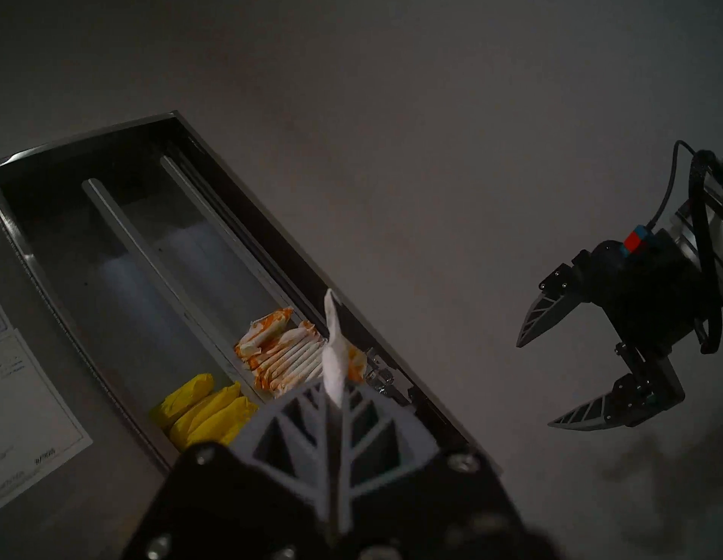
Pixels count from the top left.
Prompt: For this image, determine the depth of the point at 656,475. In centimeters, please.
Response: ~69 centimeters

Prompt: For this image, determine the depth of the point at 571,518. In centimeters, please.
Response: ~57 centimeters

Prompt: For this image, determine the depth of the point at 366,266. In centimeters, please.
Response: ~64 centimeters

Prompt: For this image, determine the depth of the point at 2,263. In centimeters, please.
Response: ~31 centimeters

Prompt: For this image, determine the depth of the point at 427,55. In centimeters, please.
Response: ~58 centimeters

Prompt: For this image, determine the depth of the point at 60,390. In centimeters, please.
Response: ~29 centimeters

Prompt: Roughly how far is the point at 472,64 from the point at 427,55 in the actual scene? In centimeters, please.
Response: ~7 centimeters

